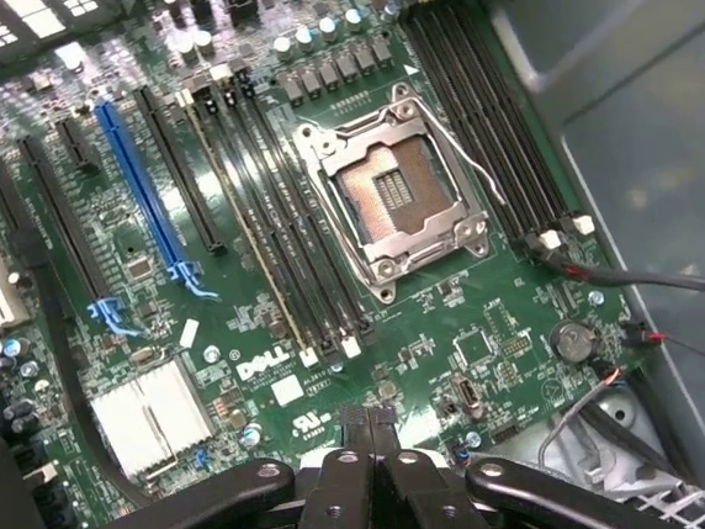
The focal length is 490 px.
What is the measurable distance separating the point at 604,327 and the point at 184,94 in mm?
249

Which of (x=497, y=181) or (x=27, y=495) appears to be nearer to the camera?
(x=27, y=495)

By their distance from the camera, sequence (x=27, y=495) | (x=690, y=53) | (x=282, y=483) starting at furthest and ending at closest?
1. (x=27, y=495)
2. (x=690, y=53)
3. (x=282, y=483)

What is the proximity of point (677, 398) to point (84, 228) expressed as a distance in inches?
12.93

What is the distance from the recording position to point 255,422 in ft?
0.79

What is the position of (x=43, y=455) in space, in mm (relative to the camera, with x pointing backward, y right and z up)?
(-231, -151, -93)

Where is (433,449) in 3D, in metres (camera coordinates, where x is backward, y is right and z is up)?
(-0.249, 0.042, -0.096)

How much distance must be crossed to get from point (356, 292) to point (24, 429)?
0.17 meters

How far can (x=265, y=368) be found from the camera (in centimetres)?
24.4

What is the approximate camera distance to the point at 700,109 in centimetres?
18.1

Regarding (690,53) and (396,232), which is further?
(396,232)

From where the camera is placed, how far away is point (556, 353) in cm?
25.8

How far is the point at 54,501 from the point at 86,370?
2.45 inches

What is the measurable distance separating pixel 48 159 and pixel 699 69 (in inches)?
11.25

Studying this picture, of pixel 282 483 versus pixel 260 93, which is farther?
pixel 260 93

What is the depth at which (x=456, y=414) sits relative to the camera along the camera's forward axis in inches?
9.89

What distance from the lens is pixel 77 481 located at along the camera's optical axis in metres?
0.23

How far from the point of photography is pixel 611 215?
25.3cm

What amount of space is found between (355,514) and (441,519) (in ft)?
0.05

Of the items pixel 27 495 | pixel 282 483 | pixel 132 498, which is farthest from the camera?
pixel 132 498

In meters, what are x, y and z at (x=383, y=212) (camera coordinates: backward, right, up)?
(-0.254, 0.016, 0.027)

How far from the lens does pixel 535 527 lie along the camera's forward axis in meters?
0.09

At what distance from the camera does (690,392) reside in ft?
0.84
